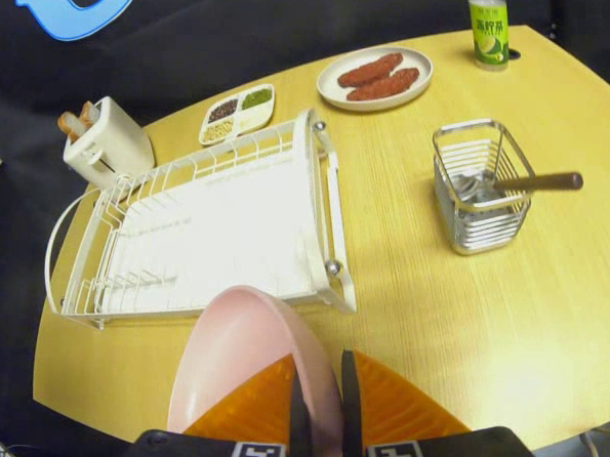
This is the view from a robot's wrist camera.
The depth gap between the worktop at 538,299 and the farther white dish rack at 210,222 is 20.5 cm.
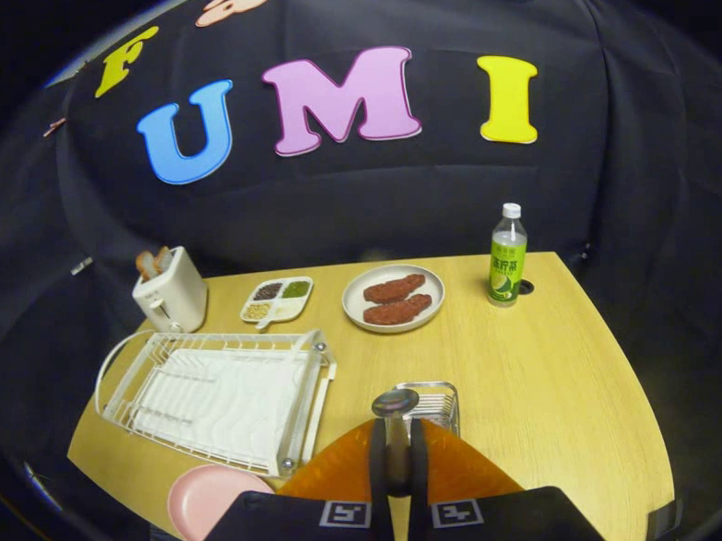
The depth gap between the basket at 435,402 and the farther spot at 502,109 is 22.3 cm.
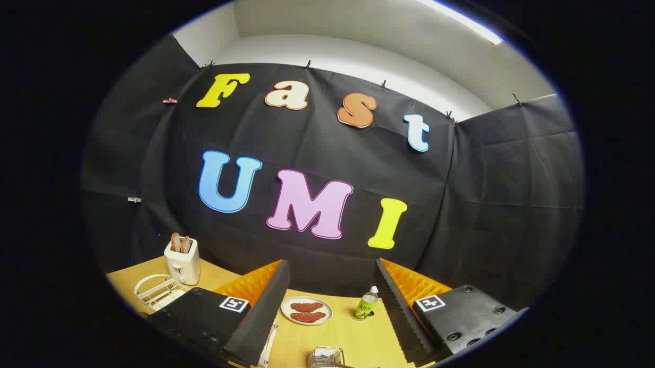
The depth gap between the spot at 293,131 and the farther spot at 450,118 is 12.4 cm.
